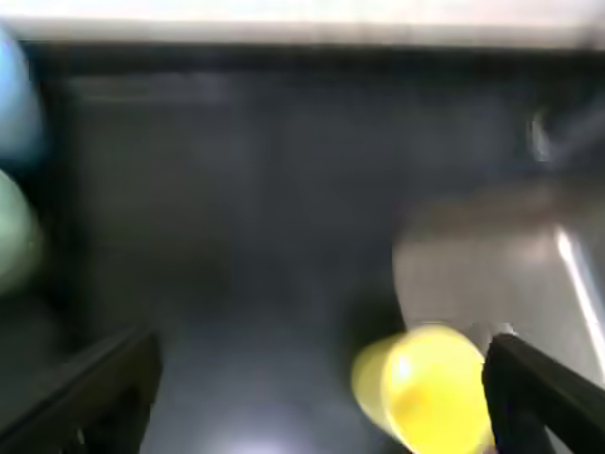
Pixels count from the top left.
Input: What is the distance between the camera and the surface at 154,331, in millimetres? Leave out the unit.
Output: 291
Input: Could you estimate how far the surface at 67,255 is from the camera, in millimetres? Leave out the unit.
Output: 290
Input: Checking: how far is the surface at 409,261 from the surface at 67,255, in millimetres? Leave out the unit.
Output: 277
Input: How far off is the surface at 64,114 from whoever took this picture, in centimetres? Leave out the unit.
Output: 32.1
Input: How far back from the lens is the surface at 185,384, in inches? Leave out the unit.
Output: 11.3
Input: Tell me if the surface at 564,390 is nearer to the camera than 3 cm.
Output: No.
